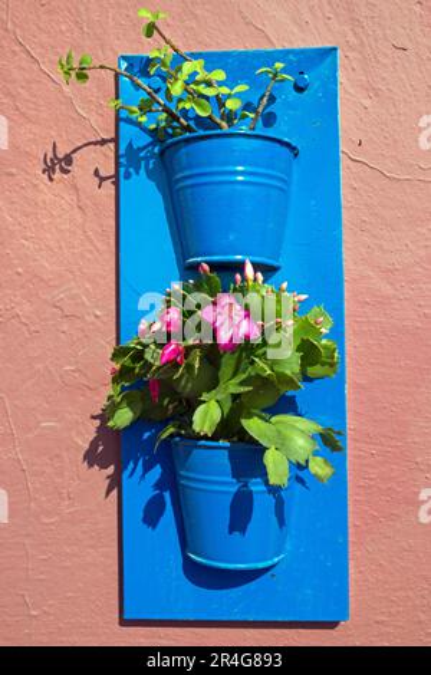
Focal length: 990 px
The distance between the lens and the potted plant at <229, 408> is 91.2 cm.
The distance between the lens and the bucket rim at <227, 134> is 92.7 cm.
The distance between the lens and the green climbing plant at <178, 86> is 94.5 cm.
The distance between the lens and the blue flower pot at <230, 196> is 93.3 cm.
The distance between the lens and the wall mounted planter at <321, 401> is 100.7 cm.
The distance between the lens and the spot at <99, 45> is 103.6 cm.
